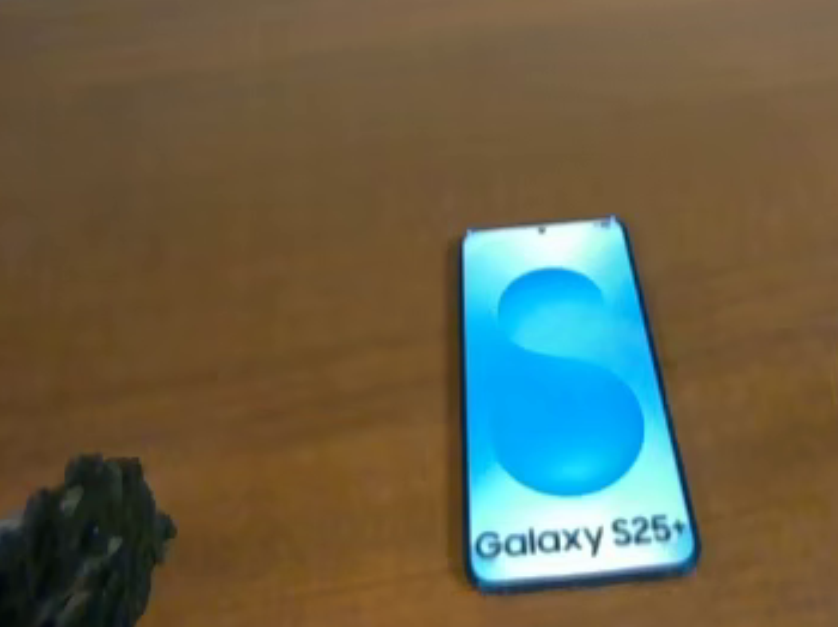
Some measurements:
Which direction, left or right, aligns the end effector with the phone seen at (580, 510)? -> Right
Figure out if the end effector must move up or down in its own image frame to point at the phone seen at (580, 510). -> Down
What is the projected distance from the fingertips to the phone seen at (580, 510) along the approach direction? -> 11.8 cm
